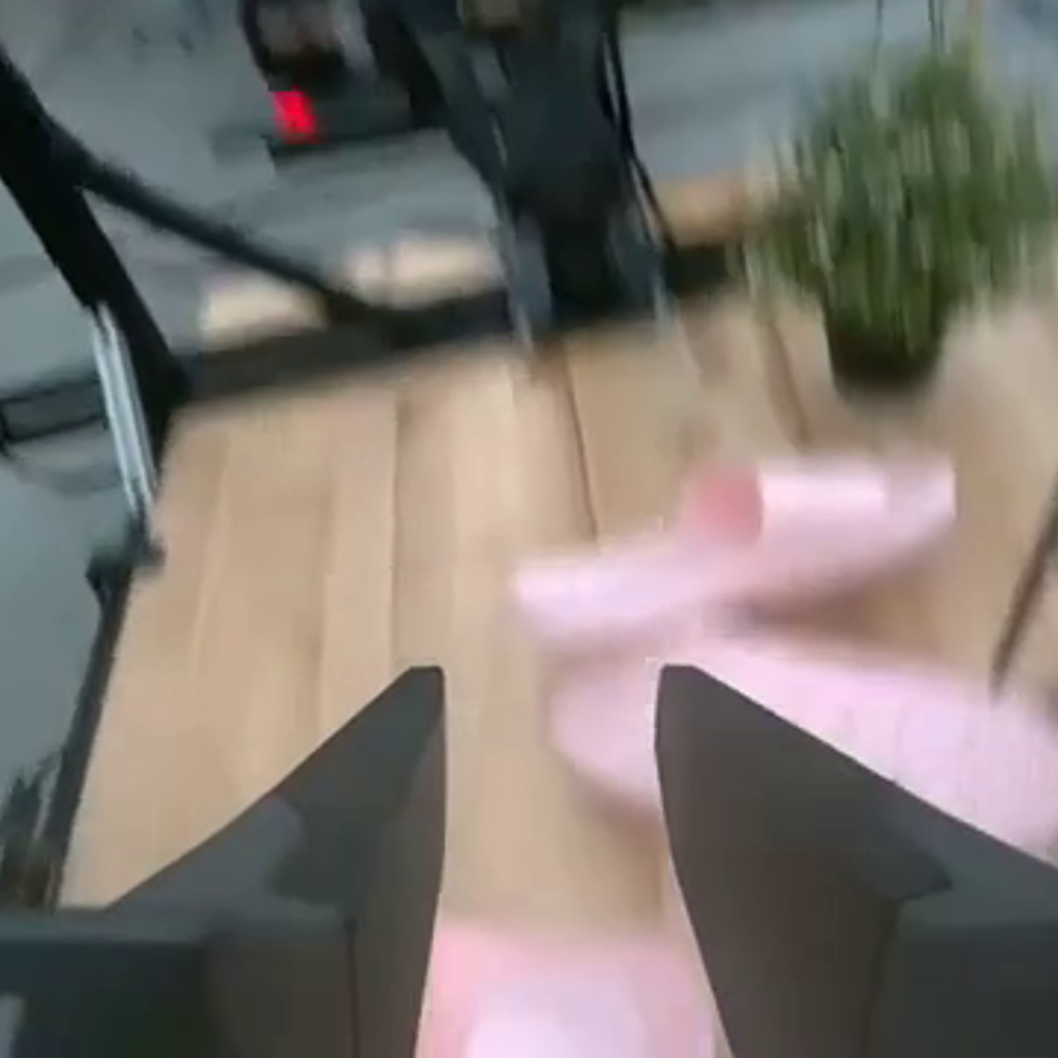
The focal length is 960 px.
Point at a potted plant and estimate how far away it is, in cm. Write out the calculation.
Pixel: (923, 190)
Opposite edges: (820, 111), (985, 300)
Span in the image = √((985 - 820)² + (300 - 111)²) = 251 px
Real span ≈ 13.4 cm
Distance = focal length · real span / span in the image = 960 · 13.4 / 251 = 51.3 cm
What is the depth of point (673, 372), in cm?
71.0
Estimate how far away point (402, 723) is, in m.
0.089
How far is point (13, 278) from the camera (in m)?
2.973
